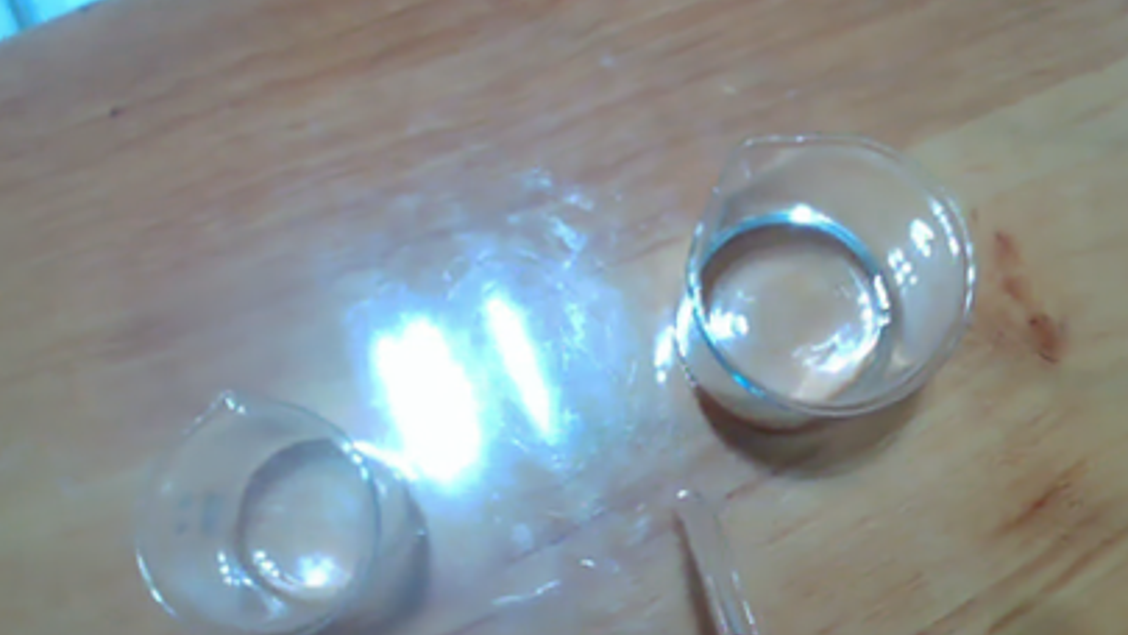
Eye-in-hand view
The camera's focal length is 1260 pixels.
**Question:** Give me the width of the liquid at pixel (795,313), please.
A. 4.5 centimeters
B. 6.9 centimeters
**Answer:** B

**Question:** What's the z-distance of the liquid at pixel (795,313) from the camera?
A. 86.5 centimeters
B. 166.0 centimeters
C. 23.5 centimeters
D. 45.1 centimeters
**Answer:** D

